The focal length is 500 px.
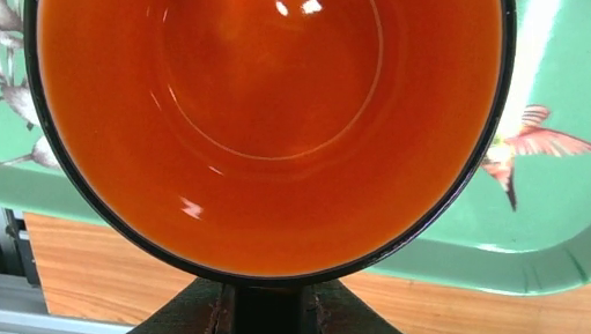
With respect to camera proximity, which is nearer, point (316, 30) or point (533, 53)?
point (316, 30)

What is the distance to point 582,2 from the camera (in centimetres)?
17.3

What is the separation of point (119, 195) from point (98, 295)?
19.0cm

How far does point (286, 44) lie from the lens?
0.425ft

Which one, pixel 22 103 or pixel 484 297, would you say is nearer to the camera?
pixel 22 103

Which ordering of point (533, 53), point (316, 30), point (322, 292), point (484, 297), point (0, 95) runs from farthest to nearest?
1. point (484, 297)
2. point (0, 95)
3. point (533, 53)
4. point (316, 30)
5. point (322, 292)

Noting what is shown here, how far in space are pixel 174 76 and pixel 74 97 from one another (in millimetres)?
34

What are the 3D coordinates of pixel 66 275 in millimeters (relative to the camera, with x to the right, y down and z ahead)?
(-121, 57, 256)

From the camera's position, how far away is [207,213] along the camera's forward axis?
0.353 ft

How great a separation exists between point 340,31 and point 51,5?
2.68 inches

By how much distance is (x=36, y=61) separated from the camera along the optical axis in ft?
0.291

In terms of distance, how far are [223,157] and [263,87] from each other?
21 millimetres

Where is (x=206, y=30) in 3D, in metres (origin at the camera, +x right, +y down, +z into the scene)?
(-0.023, -0.035, 0.127)

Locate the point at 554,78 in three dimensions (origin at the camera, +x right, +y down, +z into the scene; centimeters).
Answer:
(9.3, -3.2, 18.5)

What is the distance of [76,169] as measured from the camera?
0.304 feet

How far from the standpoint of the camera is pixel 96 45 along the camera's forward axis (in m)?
0.102

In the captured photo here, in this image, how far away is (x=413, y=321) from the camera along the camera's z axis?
25.1 centimetres

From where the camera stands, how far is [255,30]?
0.422 feet

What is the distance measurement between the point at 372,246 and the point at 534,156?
0.131 metres

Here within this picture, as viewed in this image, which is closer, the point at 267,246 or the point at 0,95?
the point at 267,246

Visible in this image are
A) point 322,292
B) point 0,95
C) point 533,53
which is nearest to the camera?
point 322,292

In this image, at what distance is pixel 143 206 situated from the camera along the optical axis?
0.327ft

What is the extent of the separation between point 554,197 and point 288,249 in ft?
0.496
